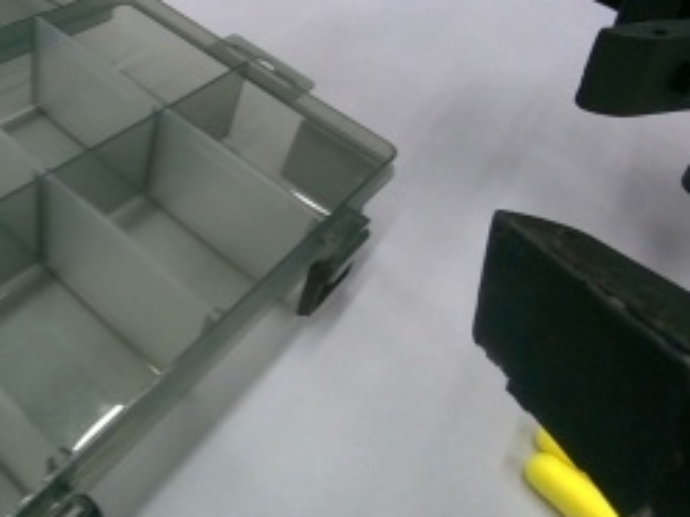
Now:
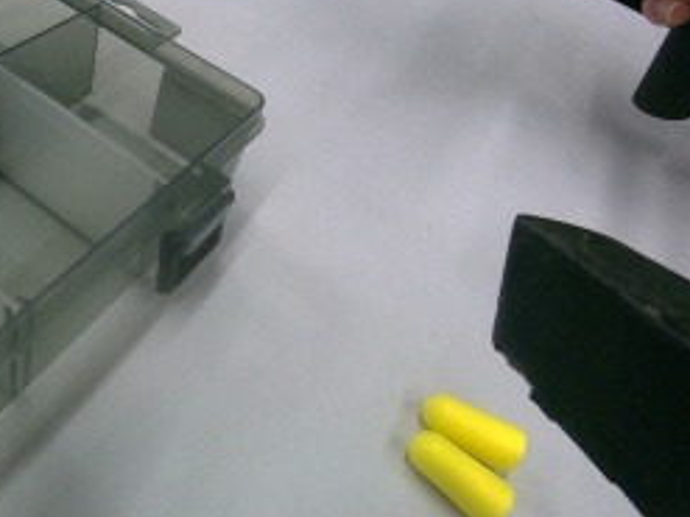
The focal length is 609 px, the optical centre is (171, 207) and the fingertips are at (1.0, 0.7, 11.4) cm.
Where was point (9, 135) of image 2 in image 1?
[169, 171]
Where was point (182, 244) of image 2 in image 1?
[329, 273]
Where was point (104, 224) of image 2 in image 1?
[258, 252]
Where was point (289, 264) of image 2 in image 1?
[408, 296]
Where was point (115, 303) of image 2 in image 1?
[262, 321]
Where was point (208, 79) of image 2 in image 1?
[344, 131]
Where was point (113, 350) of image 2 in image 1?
[260, 363]
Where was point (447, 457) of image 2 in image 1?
[562, 478]
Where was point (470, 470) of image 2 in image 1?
[584, 492]
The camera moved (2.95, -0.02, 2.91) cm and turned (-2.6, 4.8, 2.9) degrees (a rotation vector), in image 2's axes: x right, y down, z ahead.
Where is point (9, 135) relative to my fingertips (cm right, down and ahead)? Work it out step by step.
Same point in image 1: (169, 171)
Lens distortion: small
Without the rotation = (169, 171) rotated by (2.6, -4.8, -2.9) degrees = (115, 144)
Parallax in x = 115 − 9 = 106 px
Pixels from centre = 115 − 171 = -56 px
Depth = (focal length × move right − pixels from centre × move ahead) / parallax = (609 × 2.95 − (-56) × 2.91) / 106 = (1796.55 − (-162.96)) / 106 = 1959.51 / 106 = 18.5 cm
Right of the camera = (x − centre x) × depth / focal length = (9 − 171) × 18.5 / 609 = -4.9 cm
Down from the camera = (y − centre y) × depth / focal length = (135 − 207) × 18.5 / 609 = -2.2 cm
Offset = (right, down, depth) − fingertips = (-4.9, -2.2, 18.5) − (1.0, 0.7, 11.4) = (-5.9, -2.9, 7.1) cm
Between the fingers? no
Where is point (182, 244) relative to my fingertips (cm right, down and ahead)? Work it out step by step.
Same point in image 1: (329, 273)
Lens distortion: small
Without the rotation = (329, 273) rotated by (2.6, -4.8, -2.9) degrees = (277, 238)
Parallax in x = 277 − 182 = 95 px
Pixels from centre = 277 − 171 = 106 px
Depth = (focal length × move right − pixels from centre × move ahead) / parallax = (609 × 2.95 − 106 × 2.91) / 95 = (1796.55 − 308.46) / 95 = 1488.09 / 95 = 15.7 cm
Right of the camera = (x − centre x) × depth / focal length = (182 − 171) × 15.7 / 609 = 0.3 cm
Down from the camera = (y − centre y) × depth / focal length = (244 − 207) × 15.7 / 609 = 1.0 cm
Offset = (right, down, depth) − fingertips = (0.3, 1.0, 15.7) − (1.0, 0.7, 11.4) = (-0.7, 0.3, 4.3) cm
Between the fingers? no
